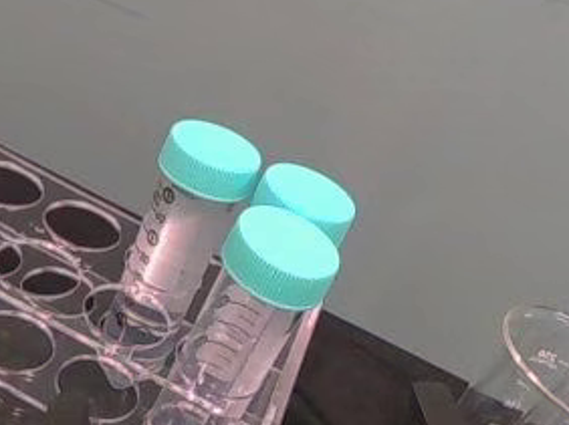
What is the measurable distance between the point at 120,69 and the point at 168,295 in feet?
1.789

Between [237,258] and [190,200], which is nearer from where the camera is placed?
[237,258]

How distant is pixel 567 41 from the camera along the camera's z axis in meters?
0.687

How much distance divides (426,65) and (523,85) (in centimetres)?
8.5

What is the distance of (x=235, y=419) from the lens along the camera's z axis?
0.264 meters

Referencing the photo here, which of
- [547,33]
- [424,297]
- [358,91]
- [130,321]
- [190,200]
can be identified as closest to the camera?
[190,200]

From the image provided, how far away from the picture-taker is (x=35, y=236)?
1.009 ft

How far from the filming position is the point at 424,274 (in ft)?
2.691

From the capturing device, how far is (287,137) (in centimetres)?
78.6

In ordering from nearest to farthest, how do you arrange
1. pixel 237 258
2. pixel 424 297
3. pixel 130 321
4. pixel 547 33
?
pixel 237 258 → pixel 130 321 → pixel 547 33 → pixel 424 297

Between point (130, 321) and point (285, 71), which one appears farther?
point (285, 71)

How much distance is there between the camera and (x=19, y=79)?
822 mm

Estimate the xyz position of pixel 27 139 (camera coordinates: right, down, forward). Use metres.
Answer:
(-0.284, -0.080, 0.854)

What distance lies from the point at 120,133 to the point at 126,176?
0.049 metres

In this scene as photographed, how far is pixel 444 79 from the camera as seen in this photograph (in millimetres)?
726

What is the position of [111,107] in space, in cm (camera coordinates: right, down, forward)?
(-18.0, -11.0, 81.4)

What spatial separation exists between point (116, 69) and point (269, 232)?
1.954ft

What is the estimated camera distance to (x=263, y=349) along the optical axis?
0.252m

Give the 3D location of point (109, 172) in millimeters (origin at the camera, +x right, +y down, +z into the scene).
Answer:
(-189, -44, 849)

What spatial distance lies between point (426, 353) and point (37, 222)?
0.625m

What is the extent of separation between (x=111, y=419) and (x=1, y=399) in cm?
4.2

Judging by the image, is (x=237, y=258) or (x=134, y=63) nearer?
(x=237, y=258)

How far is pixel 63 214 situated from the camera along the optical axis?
31.4 cm
